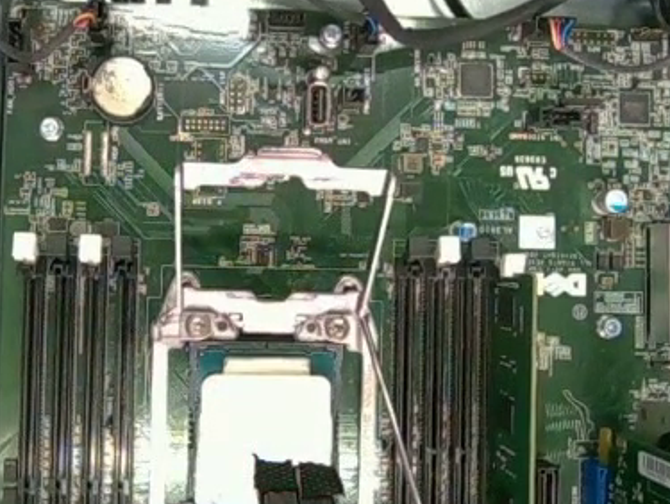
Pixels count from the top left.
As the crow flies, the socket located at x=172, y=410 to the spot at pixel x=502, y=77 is 16.4cm.
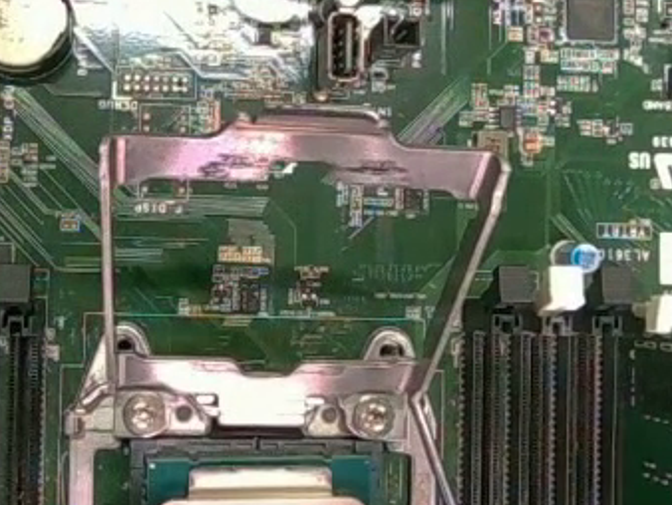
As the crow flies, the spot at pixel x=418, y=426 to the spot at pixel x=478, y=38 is 8.4cm.
